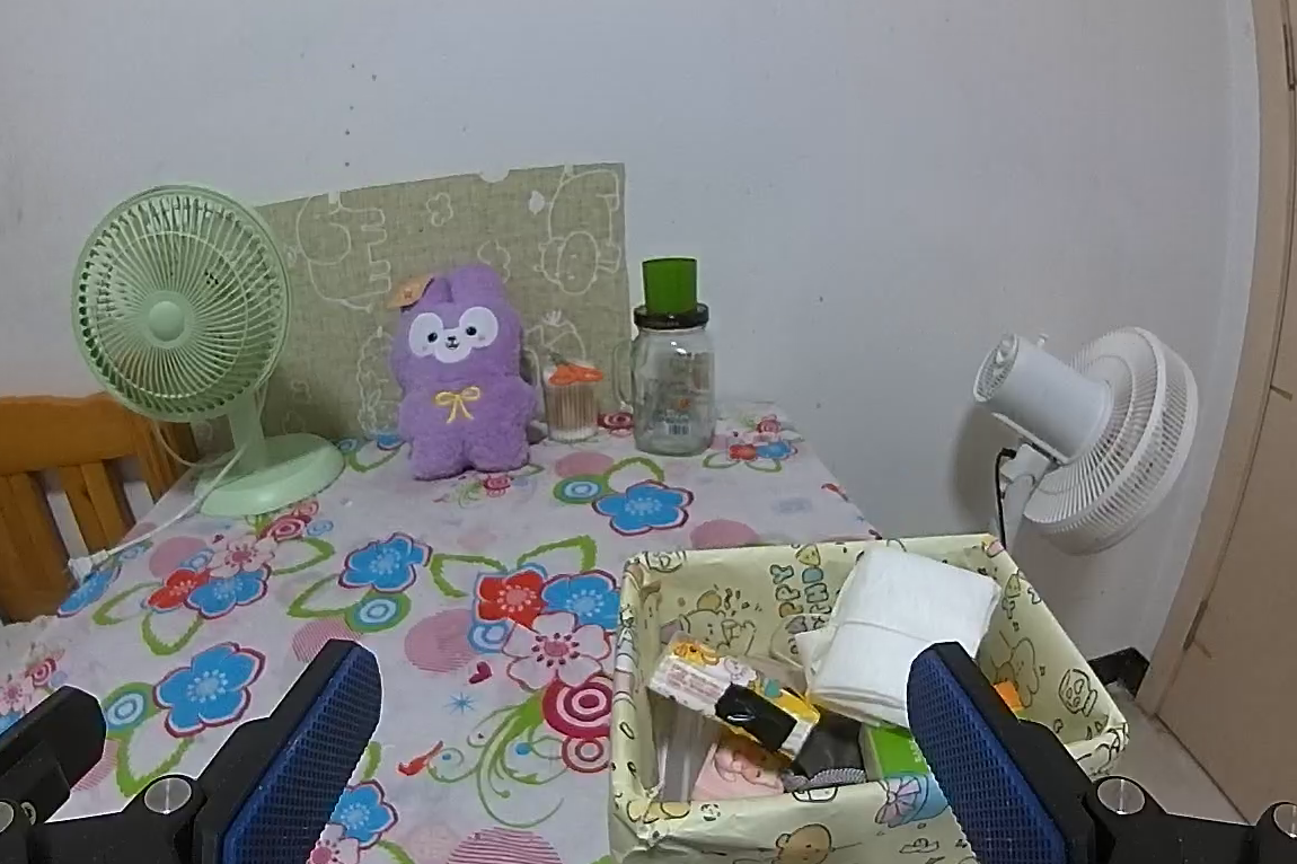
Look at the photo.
Q1. Dragging the white fan seen at 1108,420 to the right in the image: away from the centre or toward the centre?
A1. away from the centre

Q2. Counting pixel columns from the left edge, does the green desk fan seen at 181,292 sit in a higher-numbered column than the white fan seen at 1108,420?
A2. no

Q3. Suppose the green desk fan seen at 181,292 and the purple plush toy swapped spots. In the image, which side of the purple plush toy would the green desk fan seen at 181,292 then be on: left or right?
A3. right

Q4. Pushing it away from the image centre, which direction does the pale yellow patterned box seen at 857,847 go: left or right?
A4. right

